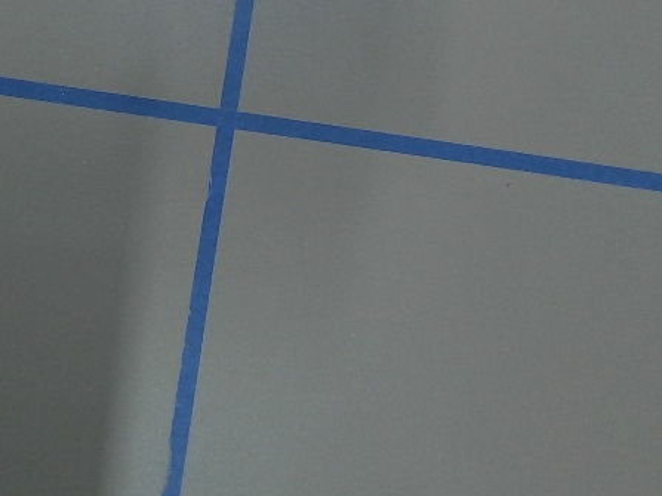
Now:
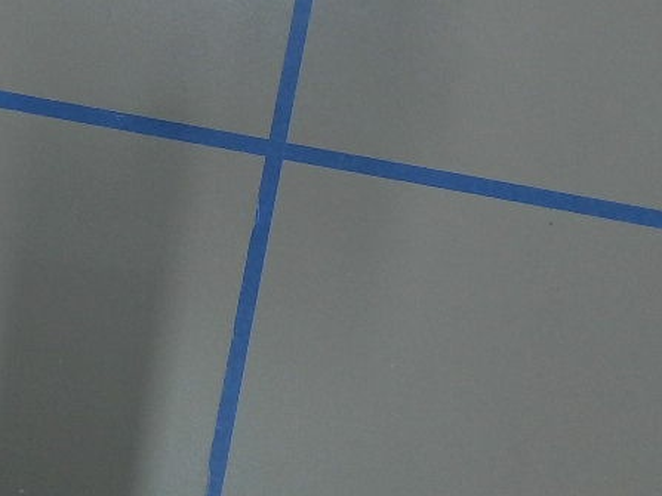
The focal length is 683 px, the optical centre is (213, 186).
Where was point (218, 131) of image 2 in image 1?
[167, 102]
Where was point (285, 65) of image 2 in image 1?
[233, 32]
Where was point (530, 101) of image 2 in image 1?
[485, 60]
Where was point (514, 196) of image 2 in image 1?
[471, 158]
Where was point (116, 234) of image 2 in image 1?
[65, 213]
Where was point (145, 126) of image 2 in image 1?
[91, 100]
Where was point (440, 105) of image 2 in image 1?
[394, 68]
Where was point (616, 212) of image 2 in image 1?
[573, 170]
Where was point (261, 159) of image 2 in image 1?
[212, 129]
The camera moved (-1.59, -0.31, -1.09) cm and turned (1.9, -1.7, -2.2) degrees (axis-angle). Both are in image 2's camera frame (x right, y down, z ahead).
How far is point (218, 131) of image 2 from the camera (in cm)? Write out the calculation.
In image 1: (167, 102)
Lens distortion: small
Without the rotation = (167, 102) rotated by (-1.9, 1.7, 2.2) degrees = (190, 124)
Disparity in x = 190 − 218 = -28 px
Pixels from centre = 190 − 213 = -23 px
Depth = (focal length × move right − pixels from centre × move ahead) ÷ disparity = (683 × (-1.59) − (-23) × (-1.09)) ÷ (-28) = (-1085.97 − 25.07) ÷ (-28) = -1111.04 ÷ (-28) = 39.7 cm
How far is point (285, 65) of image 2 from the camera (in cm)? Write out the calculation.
In image 1: (233, 32)
Lens distortion: small
Without the rotation = (233, 32) rotated by (-1.9, 1.7, 2.2) degrees = (259, 57)
Disparity in x = 259 − 285 = -26 px
Pixels from centre = 259 − 213 = 46 px
Depth = (focal length × move right − pixels from centre × move ahead) ÷ disparity = (683 × (-1.59) − 46 × (-1.09)) ÷ (-26) = (-1085.97 − (-50.14)) ÷ (-26) = -1035.83 ÷ (-26) = 39.8 cm
